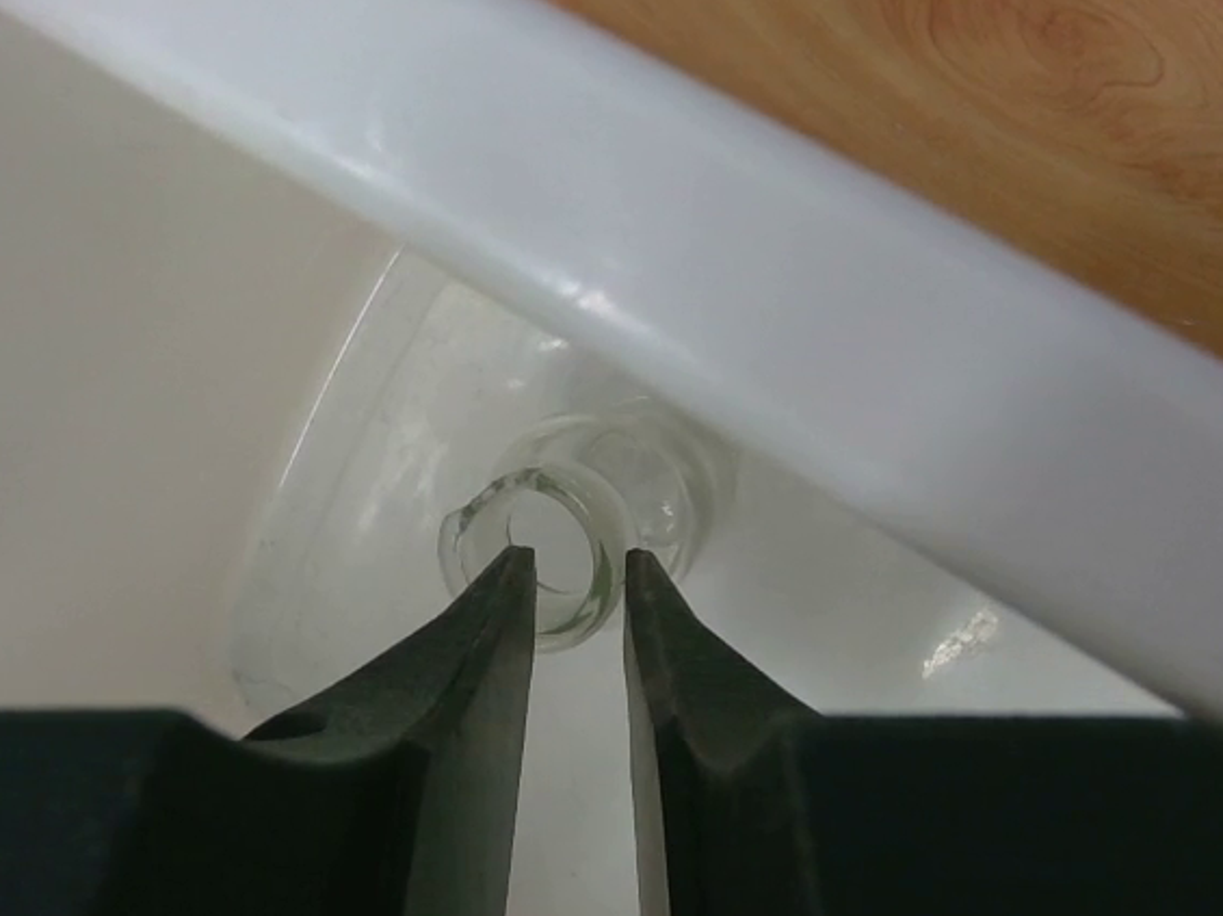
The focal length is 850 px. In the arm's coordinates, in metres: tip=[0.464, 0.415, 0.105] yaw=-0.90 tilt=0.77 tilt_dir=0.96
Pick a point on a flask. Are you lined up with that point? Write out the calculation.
Flask: at (648, 488)
Going straight down, the gripper lands at: (593, 556)
Error right in the picture ≈ -0.002 m
Error up in the picture ≈ 0.004 m
Picture right, in the arm's axes = (cos(yaw), sin(yaw)) = (cos(-0.90), sin(-0.90)) = (0.622, -0.783)
Picture up, in the arm's axes = (-sin(yaw), cos(yaw)) = (0.783, 0.622)
Move = error right · picture right + error up · picture up = -0.002 · (0.622, -0.783) + 0.004 · (0.783, 0.622) = (0.002, 0.004) m
Target = tip + move = (0.464, 0.415) + (0.002, 0.004) = (0.466, 0.419) m
Distance to move = √(0.002² + 0.004²) = 0.004 m
Lined up (within 0.02 m)? 0.004 < 0.02, so yes
